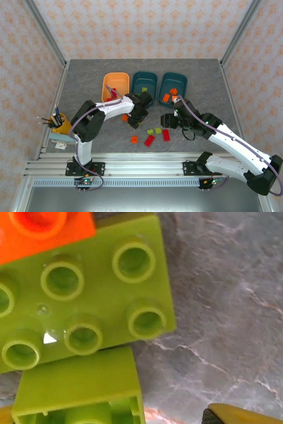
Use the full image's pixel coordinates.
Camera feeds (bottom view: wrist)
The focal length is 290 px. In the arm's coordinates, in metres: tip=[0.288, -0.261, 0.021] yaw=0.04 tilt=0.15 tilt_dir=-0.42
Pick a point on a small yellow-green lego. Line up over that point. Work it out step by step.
Small yellow-green lego: at (82, 415)
Where the gripper would land: (120, 416)
Offset right in the picture ≈ -0.011 m
Offset up in the picture ≈ 0.015 m
Picture right, in the arm's axes = (cos(yaw), sin(yaw)) = (cos(0.04), sin(0.04)) = (0.999, 0.040)
Picture up, in the arm's axes = (-sin(yaw), cos(yaw)) = (-0.040, 0.999)
Move = offset right × picture right + offset up × picture up = -0.011 × (0.999, 0.040) + 0.015 × (-0.040, 0.999) = (-0.012, 0.015) m
Goal = tip + move = (0.288, -0.261) + (-0.012, 0.015) = (0.276, -0.246) m
Length of the move = √((-0.012)² + 0.015²) = 0.019 m
Already lined up (within 0.02 m)? 0.019 < 0.02, so yes
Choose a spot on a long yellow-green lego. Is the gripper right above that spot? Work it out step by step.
Long yellow-green lego: at (40, 317)
Where the gripper would land: (120, 416)
Offset right in the picture ≈ -0.019 m
Offset up in the picture ≈ 0.041 m
Picture right, in the arm's axes = (cos(yaw), sin(yaw)) = (cos(0.04), sin(0.04)) = (0.999, 0.040)
Picture up, in the arm's axes = (-sin(yaw), cos(yaw)) = (-0.040, 0.999)
Move = offset right × picture right + offset up × picture up = -0.019 × (0.999, 0.040) + 0.041 × (-0.040, 0.999) = (-0.021, 0.040) m
Goal = tip + move = (0.288, -0.261) + (-0.021, 0.040) = (0.267, -0.221) m
Length of the move = √((-0.021)² + 0.040²) = 0.045 m
Lined up (within 0.02 m)? 0.045 ≥ 0.02, so no
